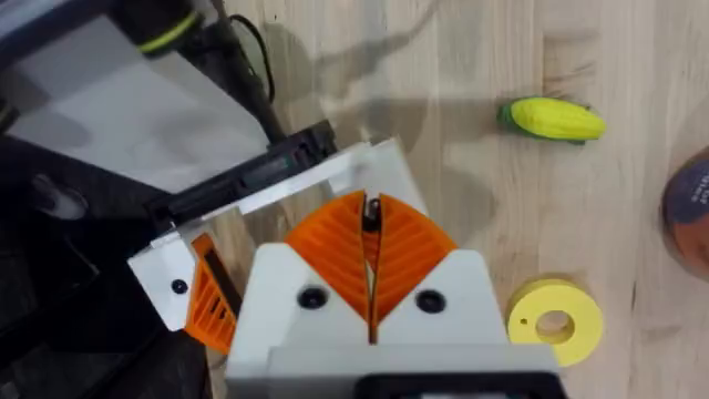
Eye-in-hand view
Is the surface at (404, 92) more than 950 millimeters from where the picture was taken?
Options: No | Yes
No
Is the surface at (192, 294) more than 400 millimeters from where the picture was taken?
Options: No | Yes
No
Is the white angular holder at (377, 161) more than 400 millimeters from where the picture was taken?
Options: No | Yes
No
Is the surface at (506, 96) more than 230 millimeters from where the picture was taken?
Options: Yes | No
Yes
